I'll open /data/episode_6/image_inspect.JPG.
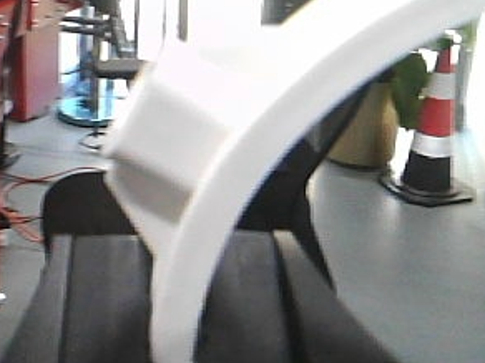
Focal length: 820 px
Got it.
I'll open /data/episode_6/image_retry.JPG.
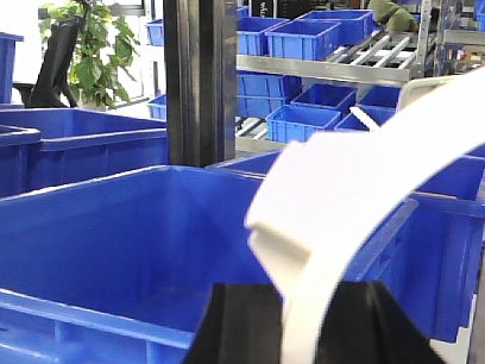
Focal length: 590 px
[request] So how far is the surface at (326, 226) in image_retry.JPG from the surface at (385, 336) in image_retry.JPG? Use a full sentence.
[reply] The Euclidean distance from the surface at (326, 226) in image_retry.JPG to the surface at (385, 336) in image_retry.JPG measures 0.02 metres.
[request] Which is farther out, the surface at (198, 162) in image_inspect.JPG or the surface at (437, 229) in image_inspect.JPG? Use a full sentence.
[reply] Comparing how far the surface at (198, 162) in image_inspect.JPG and the surface at (437, 229) in image_inspect.JPG are from the camera, the farther is the surface at (437, 229) in image_inspect.JPG.
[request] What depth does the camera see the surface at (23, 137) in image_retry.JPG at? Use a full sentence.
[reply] Seen from the camera, the surface at (23, 137) in image_retry.JPG lies at a depth of 0.78 metres.
